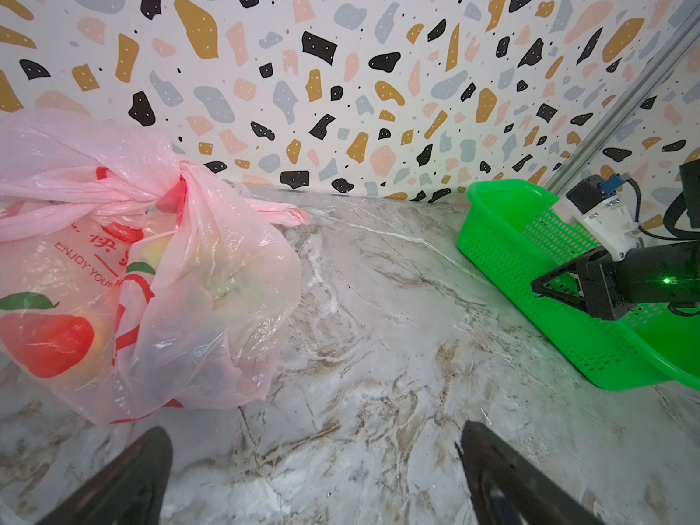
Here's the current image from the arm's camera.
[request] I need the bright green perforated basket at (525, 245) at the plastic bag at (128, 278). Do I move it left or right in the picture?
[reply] left
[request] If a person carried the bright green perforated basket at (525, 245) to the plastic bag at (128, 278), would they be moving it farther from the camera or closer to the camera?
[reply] closer
